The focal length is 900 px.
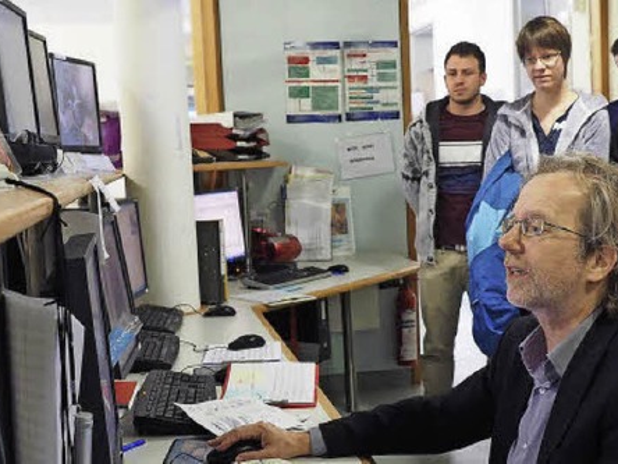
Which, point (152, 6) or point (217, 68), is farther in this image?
point (217, 68)

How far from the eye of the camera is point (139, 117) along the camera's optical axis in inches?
120

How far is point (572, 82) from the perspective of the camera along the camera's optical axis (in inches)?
208

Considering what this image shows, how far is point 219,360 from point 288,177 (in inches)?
79.2

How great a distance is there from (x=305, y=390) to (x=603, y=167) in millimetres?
919

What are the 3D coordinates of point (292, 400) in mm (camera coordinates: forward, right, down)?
(2081, -37, 390)

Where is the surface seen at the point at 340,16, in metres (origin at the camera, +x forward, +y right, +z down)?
(4.49, 0.16, -1.08)

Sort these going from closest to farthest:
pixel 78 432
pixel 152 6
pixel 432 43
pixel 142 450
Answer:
pixel 78 432 → pixel 142 450 → pixel 152 6 → pixel 432 43

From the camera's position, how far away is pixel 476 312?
3.23 m

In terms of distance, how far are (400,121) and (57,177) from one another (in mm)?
3089

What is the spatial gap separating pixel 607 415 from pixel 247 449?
2.25 feet

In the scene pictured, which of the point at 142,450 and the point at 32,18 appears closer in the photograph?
the point at 142,450

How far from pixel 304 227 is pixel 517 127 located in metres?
1.27

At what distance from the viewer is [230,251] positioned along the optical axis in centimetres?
384

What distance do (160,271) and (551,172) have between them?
182 centimetres

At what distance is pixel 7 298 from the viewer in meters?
1.06

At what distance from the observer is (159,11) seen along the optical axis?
2.97m

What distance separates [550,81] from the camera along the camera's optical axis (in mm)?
3305

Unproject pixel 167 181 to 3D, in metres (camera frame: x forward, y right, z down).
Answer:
(3.10, -0.49, -0.17)

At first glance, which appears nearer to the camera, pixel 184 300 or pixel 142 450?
pixel 142 450

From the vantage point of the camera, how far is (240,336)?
276 centimetres

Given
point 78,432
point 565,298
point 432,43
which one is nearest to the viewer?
point 78,432

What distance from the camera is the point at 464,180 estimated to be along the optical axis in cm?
386
